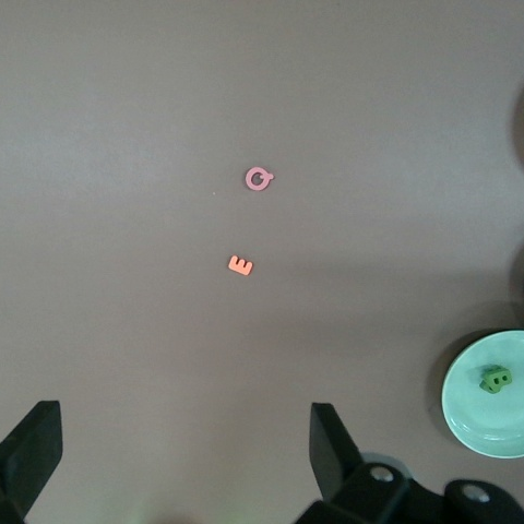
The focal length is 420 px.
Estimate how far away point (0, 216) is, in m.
0.629
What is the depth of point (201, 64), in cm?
58.8
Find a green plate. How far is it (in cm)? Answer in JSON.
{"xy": [510, 423], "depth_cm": 64.4}
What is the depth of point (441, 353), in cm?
63.5
